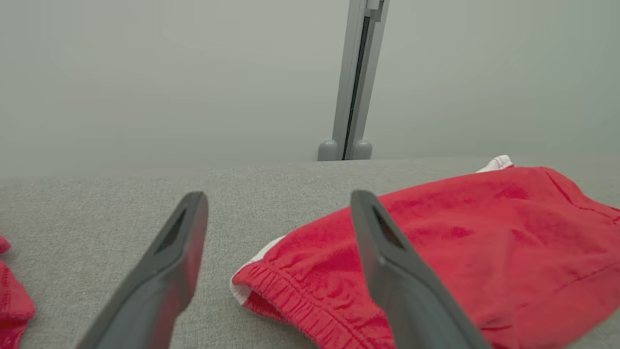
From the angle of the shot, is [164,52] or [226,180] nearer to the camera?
[226,180]

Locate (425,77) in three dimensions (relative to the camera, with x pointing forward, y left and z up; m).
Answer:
(0.720, -0.226, 0.189)

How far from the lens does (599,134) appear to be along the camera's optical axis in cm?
87.5

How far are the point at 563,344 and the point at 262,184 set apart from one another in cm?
25.9

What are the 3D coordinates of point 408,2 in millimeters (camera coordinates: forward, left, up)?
(640, -173, 300)

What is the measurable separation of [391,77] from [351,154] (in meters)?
0.176

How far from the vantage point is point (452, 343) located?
64 mm

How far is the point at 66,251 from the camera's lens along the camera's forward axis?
0.250m

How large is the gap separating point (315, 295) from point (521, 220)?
0.197 meters

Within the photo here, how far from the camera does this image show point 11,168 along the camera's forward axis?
25.25 inches

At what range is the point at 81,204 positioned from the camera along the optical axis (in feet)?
1.003

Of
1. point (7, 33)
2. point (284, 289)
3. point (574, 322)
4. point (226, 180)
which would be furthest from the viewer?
point (7, 33)

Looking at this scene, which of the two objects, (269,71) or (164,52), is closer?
(164,52)

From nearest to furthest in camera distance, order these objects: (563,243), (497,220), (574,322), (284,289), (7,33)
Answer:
(284,289) < (574,322) < (563,243) < (497,220) < (7,33)

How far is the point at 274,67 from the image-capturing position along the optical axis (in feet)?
2.137

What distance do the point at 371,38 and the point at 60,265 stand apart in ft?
1.961

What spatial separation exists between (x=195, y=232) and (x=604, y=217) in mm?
335

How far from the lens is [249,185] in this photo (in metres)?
0.354

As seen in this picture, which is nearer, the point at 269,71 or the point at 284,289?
the point at 284,289

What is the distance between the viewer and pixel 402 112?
75.1 cm

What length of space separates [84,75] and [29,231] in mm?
420

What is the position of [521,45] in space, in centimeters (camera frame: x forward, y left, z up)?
(72.1, -41.3, 25.1)

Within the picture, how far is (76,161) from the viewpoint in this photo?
662 mm
